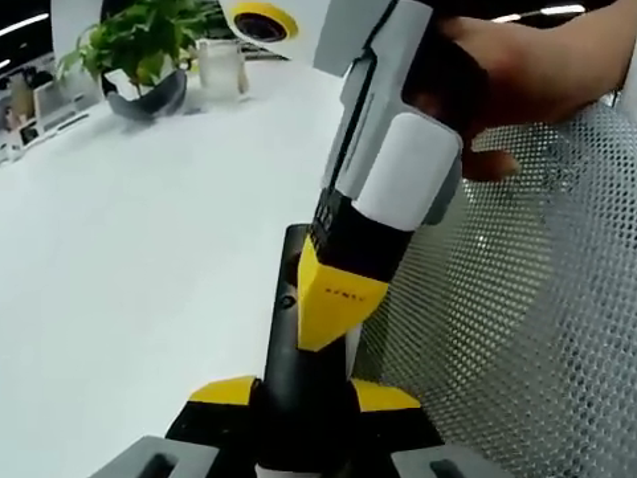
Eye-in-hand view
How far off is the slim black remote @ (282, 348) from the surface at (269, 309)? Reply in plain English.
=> Close to 0.055 metres.
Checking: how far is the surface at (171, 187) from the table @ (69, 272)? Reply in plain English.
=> It comes to 0.139 metres.
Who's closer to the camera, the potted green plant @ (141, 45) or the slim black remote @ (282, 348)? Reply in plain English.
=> The slim black remote is in front.
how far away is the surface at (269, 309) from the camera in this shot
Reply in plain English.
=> Around 0.160 metres.
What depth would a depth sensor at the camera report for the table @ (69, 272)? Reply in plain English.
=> 0.166 metres from the camera.
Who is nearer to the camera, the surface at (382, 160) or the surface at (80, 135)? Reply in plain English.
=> Should be the surface at (382, 160).
